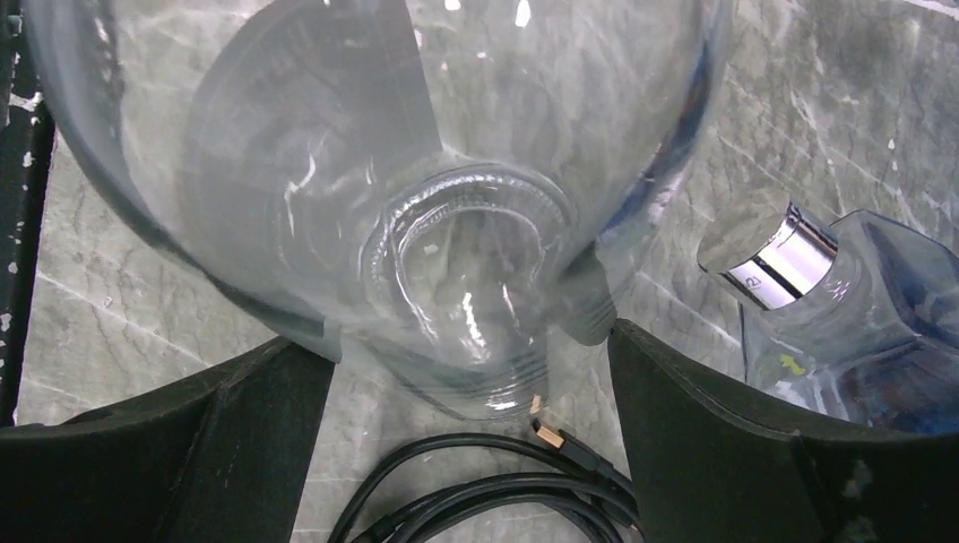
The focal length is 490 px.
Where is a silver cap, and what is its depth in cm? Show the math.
Pixel: (767, 246)
Edges: (722, 213), (812, 287)
Size in the image = sqrt((812 - 722)^2 + (287 - 213)^2) = 117 px
Physical size: about 3.5 cm
Distance = focal length * physical size / size in the image = 490 * 3.5 / 117 = 14.7 cm
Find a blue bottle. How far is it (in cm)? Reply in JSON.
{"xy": [844, 287], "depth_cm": 14.4}
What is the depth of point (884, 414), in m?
0.141
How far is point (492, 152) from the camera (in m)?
0.216
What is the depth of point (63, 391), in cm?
18.9
